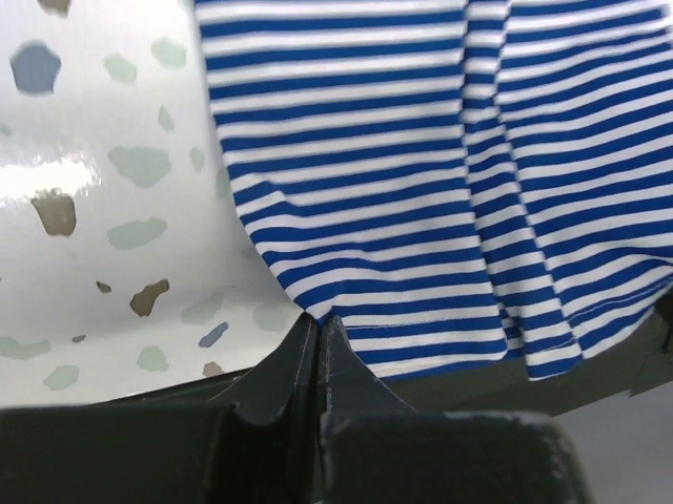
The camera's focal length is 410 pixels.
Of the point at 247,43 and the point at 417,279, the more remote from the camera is the point at 417,279.
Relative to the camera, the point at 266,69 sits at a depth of 15 cm.
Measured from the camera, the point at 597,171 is 17 cm away.
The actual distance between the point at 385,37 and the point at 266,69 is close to 5 cm.
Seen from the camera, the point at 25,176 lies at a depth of 14 cm.
